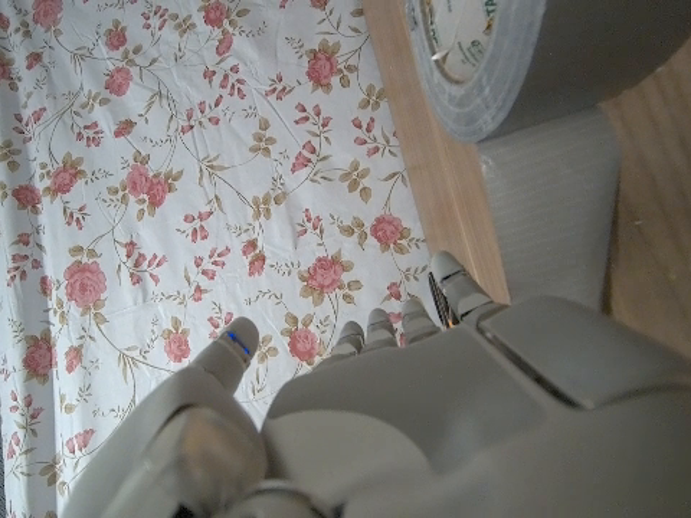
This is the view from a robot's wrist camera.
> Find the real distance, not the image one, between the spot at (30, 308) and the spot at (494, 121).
My estimate is 764 mm.
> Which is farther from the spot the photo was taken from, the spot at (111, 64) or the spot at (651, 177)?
That's the spot at (111, 64).
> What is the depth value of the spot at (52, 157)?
Looks like 562 mm.
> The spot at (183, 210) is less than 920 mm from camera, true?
yep
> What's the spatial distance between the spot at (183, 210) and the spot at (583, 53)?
They're about 549 mm apart.
